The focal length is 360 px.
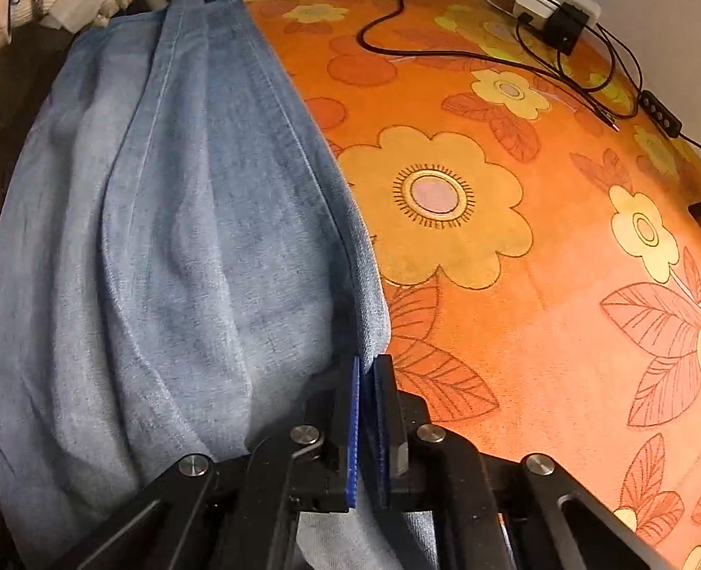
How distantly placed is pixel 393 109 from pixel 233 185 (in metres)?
0.120

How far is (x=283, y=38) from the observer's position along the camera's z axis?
0.248 m

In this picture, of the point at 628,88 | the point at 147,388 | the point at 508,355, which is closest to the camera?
the point at 147,388

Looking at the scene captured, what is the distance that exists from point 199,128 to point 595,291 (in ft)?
0.772

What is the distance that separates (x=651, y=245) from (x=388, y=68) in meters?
0.233

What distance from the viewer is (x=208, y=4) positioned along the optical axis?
267mm

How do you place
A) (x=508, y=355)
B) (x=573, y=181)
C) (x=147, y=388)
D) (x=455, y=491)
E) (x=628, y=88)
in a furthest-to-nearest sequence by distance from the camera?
(x=628, y=88) > (x=573, y=181) > (x=508, y=355) > (x=147, y=388) > (x=455, y=491)

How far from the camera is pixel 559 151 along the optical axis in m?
0.205

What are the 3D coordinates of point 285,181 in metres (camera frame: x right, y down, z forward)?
(-0.031, -0.048, 0.158)

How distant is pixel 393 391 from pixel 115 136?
0.201 metres

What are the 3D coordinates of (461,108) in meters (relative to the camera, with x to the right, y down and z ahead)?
(0.078, -0.124, 0.217)

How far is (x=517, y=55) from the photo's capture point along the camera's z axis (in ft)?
0.872

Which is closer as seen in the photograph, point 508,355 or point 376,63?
point 508,355

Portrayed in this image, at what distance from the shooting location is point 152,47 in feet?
0.719

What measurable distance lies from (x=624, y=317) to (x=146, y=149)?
0.921 feet

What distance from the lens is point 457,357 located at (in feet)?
0.468

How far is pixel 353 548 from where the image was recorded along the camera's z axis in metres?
0.100

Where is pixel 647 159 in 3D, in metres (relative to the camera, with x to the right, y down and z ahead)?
(0.265, -0.111, 0.217)

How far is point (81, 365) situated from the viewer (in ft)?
0.363

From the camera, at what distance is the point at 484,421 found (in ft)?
0.429

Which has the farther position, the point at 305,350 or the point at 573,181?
the point at 573,181

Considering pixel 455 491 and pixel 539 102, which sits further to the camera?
pixel 539 102

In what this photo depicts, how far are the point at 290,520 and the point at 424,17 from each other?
41.0 cm
